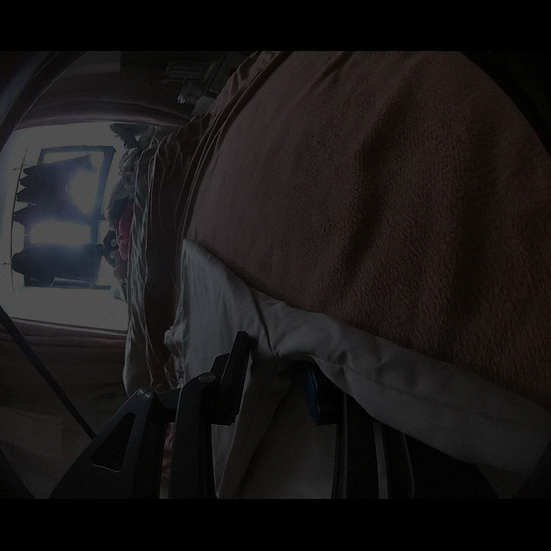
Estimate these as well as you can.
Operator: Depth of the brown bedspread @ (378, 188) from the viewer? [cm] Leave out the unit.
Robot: 7.3
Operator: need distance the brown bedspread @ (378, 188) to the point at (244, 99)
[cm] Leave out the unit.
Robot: 23.7
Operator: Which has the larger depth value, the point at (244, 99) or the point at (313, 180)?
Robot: point at (244, 99)
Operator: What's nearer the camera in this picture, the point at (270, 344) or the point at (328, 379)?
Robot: point at (328, 379)
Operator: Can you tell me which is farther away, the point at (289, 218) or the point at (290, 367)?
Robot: point at (289, 218)
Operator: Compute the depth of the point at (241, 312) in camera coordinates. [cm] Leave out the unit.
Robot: 13.0
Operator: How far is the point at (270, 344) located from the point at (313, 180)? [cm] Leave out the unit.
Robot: 8.8
